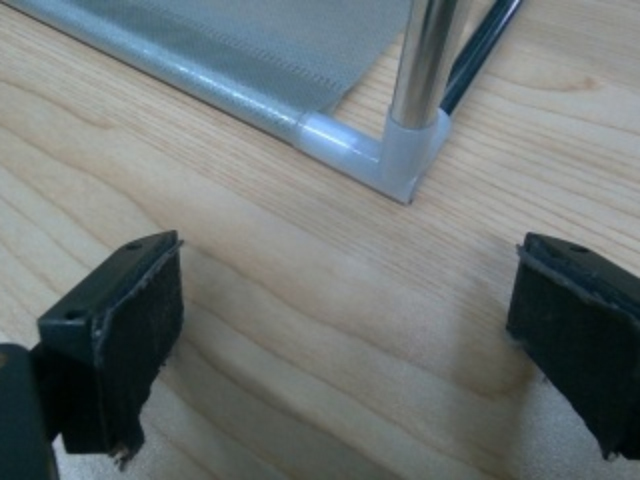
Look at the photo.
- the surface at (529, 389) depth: 3.9 in
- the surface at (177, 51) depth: 5.5 in
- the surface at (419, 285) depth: 4.3 in
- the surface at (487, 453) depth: 3.6 in
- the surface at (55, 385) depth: 2.3 in
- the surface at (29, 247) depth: 4.4 in
